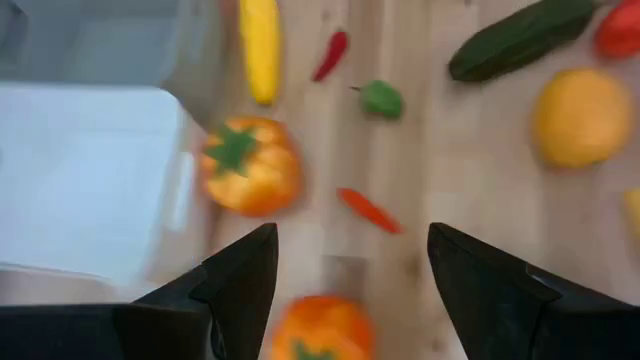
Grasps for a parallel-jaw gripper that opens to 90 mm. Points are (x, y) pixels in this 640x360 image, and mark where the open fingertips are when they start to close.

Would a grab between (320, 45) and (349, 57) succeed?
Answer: Yes

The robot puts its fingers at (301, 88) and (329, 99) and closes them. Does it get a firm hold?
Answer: No

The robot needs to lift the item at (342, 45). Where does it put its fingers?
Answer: [[316, 44], [353, 59]]

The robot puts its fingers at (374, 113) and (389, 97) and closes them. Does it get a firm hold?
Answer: No

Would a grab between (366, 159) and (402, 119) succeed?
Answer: No

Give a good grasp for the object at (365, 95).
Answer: [[365, 125], [398, 86]]

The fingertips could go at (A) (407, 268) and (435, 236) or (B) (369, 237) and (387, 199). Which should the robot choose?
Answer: B

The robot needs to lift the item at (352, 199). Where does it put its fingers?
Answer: [[357, 228], [382, 196]]

